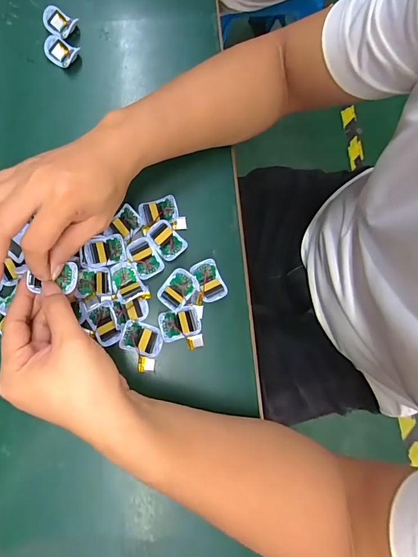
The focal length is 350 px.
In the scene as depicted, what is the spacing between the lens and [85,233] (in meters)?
0.29

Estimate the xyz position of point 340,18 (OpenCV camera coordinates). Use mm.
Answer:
(114, -234, 301)

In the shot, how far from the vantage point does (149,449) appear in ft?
0.90

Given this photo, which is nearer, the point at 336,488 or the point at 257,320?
the point at 336,488

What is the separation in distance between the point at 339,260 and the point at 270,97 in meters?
0.20

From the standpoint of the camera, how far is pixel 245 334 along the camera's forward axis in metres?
0.40

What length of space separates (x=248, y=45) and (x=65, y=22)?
0.23 m

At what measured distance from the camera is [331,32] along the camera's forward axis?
304mm

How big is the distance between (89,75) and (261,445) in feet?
1.44

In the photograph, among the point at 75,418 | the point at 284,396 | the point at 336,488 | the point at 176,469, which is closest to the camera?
the point at 75,418

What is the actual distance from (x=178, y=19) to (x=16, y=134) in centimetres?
26.1

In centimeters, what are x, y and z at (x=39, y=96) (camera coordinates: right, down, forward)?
(-20.7, -22.2, 36.5)

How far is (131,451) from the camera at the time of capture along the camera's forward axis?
27.0 cm

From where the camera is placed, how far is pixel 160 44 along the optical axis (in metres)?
0.40

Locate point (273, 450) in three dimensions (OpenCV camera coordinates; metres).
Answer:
(0.049, 0.144, 0.348)

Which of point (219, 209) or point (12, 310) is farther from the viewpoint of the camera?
point (219, 209)

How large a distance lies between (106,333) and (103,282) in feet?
0.17

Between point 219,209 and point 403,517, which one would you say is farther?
point 219,209

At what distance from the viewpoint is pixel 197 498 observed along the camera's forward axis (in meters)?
0.30

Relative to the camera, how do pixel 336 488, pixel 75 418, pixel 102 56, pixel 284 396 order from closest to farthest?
1. pixel 75 418
2. pixel 336 488
3. pixel 102 56
4. pixel 284 396

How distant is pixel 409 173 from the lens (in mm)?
303

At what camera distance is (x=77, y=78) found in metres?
0.38

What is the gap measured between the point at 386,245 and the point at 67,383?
0.29 metres
